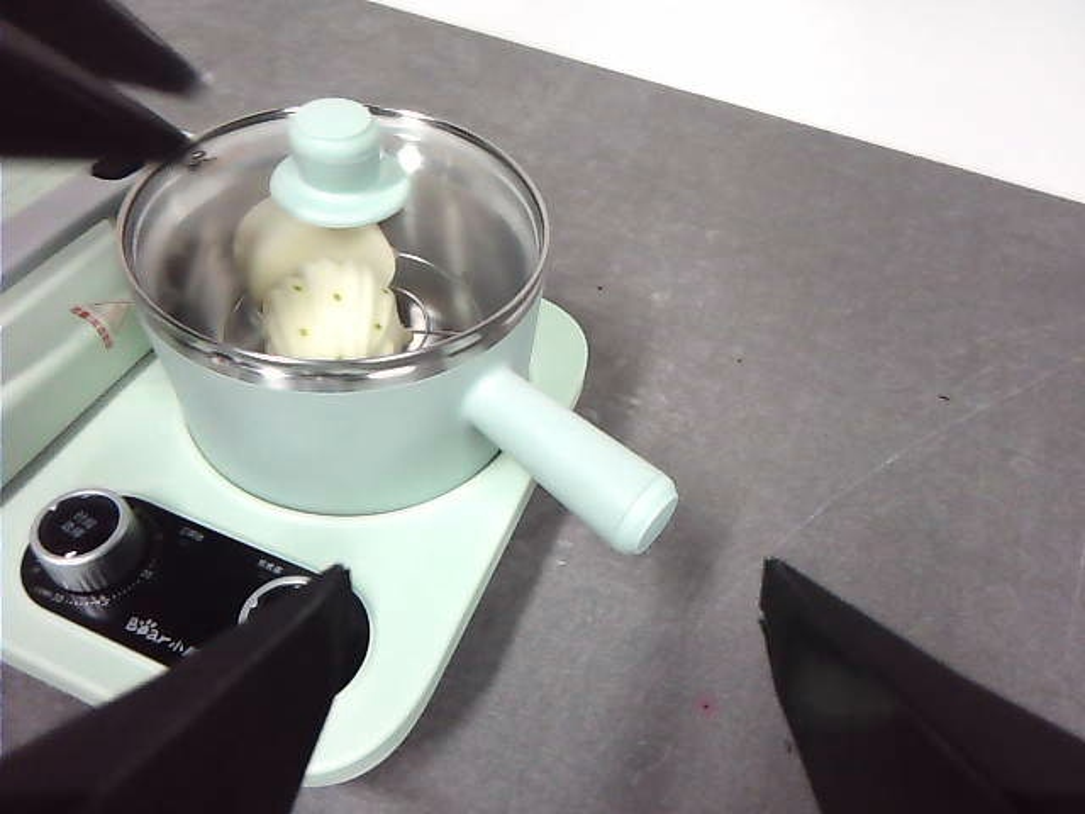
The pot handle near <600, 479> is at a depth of 25.8 cm.
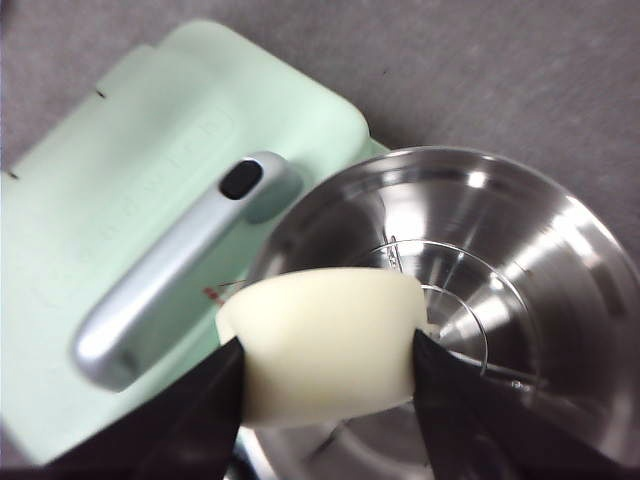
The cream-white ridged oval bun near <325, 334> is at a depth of 10.6 cm.
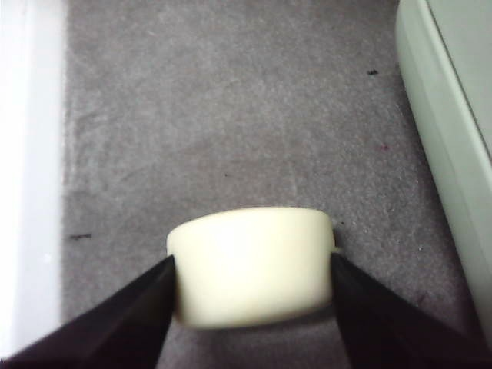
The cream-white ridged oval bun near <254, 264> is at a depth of 10.2 cm.
